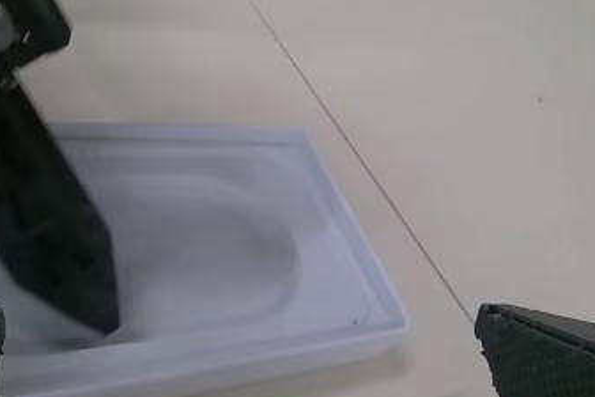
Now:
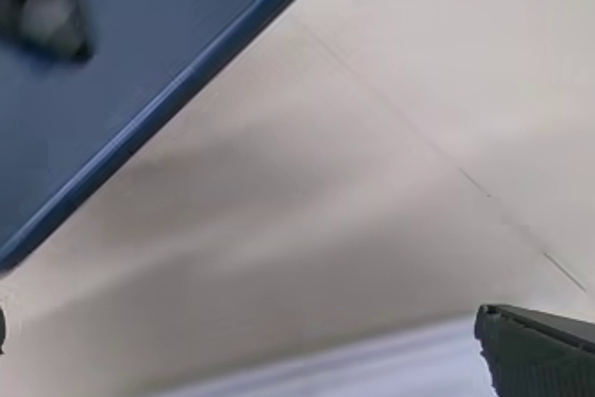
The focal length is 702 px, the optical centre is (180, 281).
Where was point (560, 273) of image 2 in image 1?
[309, 132]
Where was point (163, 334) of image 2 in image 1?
out of view
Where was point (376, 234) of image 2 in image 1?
[150, 60]
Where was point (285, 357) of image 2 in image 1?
hidden
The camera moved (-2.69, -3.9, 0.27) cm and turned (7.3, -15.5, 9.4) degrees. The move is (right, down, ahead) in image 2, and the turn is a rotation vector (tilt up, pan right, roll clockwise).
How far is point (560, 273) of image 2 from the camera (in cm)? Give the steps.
Match in image 1: (309, 132)
Lens distortion: small
Corrected for the turn = (309, 132) rotated by (-7.3, 15.5, -9.4) degrees = (493, 178)
Shift in y = 178 - 273 = -95 px
Pixels from centre = 178 - 281 = -103 px
Depth = (focal length · move down - pixels from centre · move ahead) / shift = (702 · (-3.9) - (-103) · 0.27) / (-95) = (-2737.8 - (-27.81)) / (-95) = -2709.99 / (-95) = 28.5 cm
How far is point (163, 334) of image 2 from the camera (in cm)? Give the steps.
Match in image 1: out of view, so can't triangulate
Estimated depth ≈ 25.6 cm
